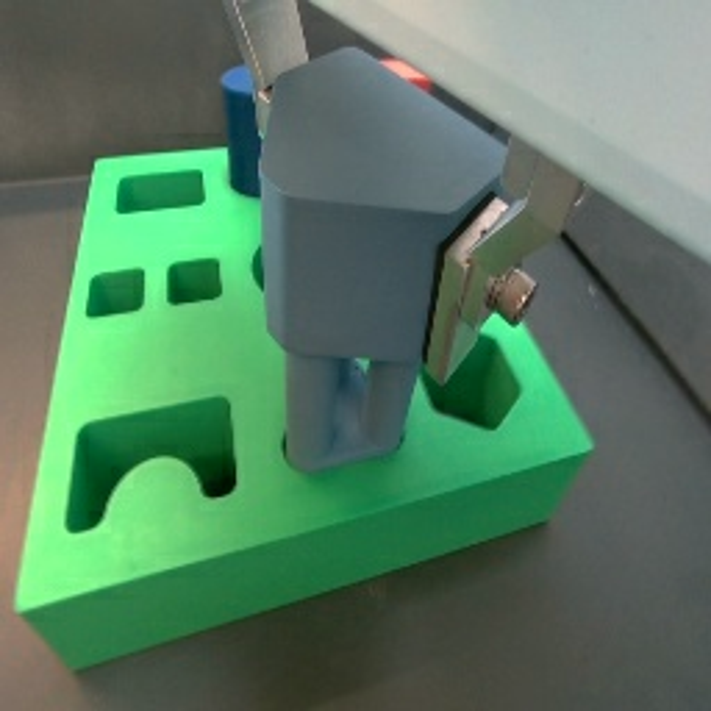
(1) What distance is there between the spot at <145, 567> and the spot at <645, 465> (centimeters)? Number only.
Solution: 26.7
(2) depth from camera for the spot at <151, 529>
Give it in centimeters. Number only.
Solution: 15.7
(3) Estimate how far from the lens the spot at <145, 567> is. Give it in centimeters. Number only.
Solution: 14.9
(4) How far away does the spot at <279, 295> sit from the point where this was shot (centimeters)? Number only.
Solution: 12.1
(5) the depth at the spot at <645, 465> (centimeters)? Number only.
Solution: 25.3
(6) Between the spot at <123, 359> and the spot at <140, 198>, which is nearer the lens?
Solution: spot at <123, 359>
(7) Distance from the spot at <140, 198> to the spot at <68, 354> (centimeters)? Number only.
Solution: 12.4
